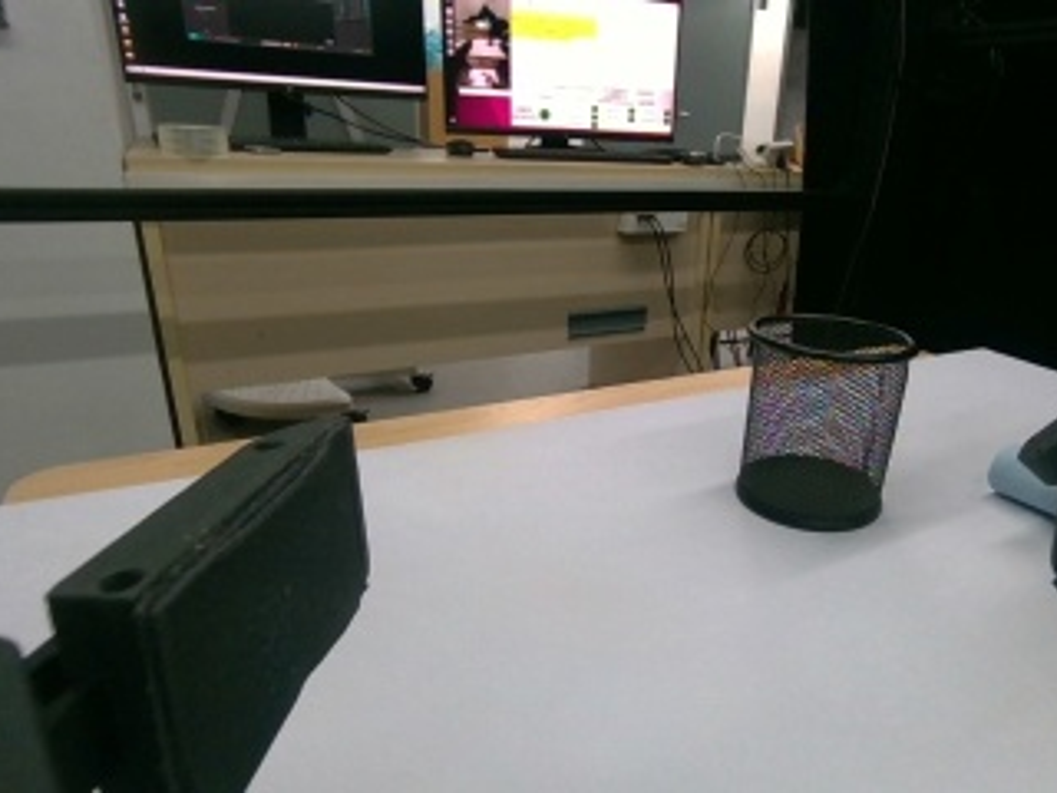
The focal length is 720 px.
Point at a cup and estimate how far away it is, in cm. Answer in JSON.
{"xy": [827, 358], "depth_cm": 34.6}
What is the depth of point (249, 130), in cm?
184.3
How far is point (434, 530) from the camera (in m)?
0.36
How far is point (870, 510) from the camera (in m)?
0.39
